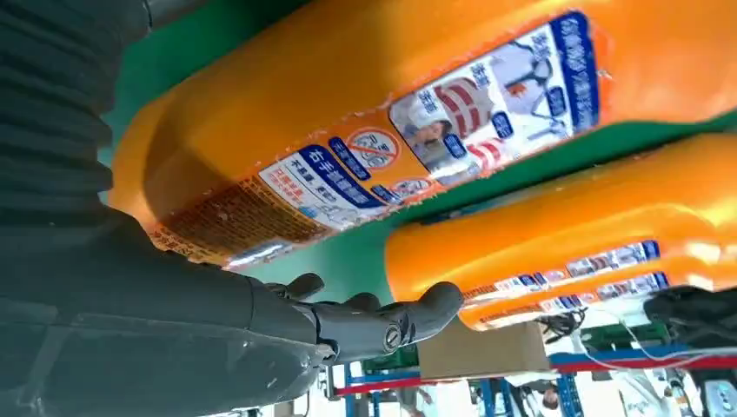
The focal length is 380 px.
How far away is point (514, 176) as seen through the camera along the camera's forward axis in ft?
0.804

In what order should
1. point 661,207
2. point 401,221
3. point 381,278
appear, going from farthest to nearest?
point 381,278 > point 401,221 > point 661,207

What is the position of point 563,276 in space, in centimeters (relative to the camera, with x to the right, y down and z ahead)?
(13.2, 4.4, 25.4)

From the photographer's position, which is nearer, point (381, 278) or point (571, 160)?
point (571, 160)

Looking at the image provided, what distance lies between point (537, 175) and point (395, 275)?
127mm

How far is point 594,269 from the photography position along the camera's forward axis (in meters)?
0.246

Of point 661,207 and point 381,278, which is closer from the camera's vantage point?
point 661,207

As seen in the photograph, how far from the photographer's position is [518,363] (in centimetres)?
70.9

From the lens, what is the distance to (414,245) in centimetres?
28.9

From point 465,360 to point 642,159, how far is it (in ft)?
2.069

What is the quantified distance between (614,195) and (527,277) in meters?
0.077

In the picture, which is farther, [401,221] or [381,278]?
[381,278]

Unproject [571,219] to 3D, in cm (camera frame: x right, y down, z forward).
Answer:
(12.6, 0.5, 23.2)

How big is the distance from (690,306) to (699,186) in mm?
521

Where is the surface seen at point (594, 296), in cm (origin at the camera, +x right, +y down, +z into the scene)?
(19.7, 7.4, 32.4)

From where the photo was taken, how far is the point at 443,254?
276 mm

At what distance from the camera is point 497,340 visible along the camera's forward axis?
0.739 meters

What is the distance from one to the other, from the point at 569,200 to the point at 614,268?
56 mm

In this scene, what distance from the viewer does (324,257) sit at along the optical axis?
36.0 centimetres

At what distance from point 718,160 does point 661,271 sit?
0.411 feet

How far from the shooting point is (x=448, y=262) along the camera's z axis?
274 millimetres

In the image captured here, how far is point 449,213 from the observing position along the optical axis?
28.5 cm

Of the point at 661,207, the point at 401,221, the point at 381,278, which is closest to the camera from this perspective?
the point at 661,207
